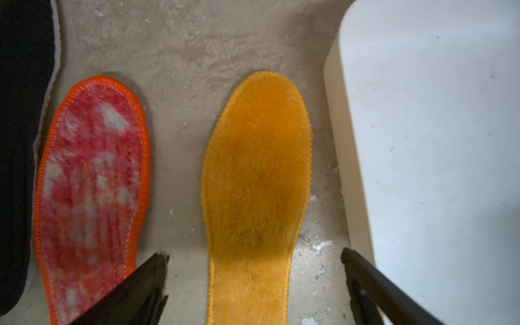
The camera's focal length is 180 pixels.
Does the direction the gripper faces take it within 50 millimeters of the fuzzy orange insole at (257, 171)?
yes
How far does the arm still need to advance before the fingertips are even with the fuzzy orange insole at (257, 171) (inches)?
approx. 2.0 inches
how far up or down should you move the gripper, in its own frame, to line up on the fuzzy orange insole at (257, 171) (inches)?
up: 0.9 inches
